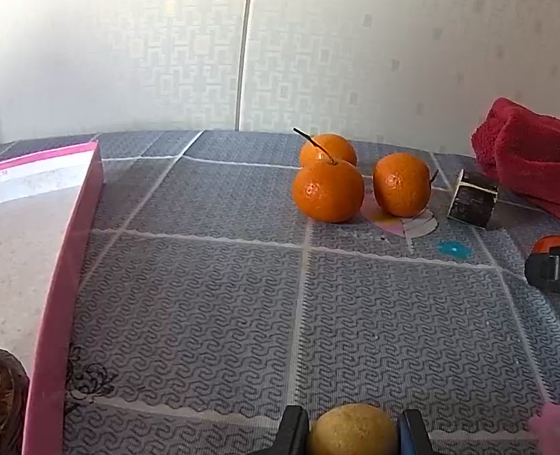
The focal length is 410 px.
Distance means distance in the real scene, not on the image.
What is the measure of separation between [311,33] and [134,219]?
0.224 m

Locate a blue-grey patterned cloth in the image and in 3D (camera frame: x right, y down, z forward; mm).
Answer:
(193, 314), at (-37, 35, 168)

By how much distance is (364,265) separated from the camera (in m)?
0.205

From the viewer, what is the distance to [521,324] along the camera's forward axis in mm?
170

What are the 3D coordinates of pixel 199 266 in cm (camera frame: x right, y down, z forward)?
(-3.9, 1.8, 19.6)

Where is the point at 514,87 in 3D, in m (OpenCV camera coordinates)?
(0.217, -0.149, 0.338)

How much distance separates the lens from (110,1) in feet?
1.061

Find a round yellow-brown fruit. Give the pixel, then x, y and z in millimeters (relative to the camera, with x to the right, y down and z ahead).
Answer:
(351, 447), at (18, 57, 95)

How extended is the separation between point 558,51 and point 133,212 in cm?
39.7

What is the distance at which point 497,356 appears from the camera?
0.152 m

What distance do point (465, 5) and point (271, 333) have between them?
331mm

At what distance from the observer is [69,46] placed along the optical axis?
34.4 cm

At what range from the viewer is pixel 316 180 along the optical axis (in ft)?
0.743

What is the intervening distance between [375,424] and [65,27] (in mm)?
426

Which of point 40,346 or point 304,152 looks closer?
point 40,346

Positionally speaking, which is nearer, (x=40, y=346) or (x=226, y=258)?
(x=40, y=346)

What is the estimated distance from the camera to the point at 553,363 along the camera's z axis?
0.147 m

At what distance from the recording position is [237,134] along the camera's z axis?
14.33 inches

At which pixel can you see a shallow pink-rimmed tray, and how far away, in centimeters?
[63, 274], 15.2 centimeters

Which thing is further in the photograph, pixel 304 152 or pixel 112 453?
pixel 304 152
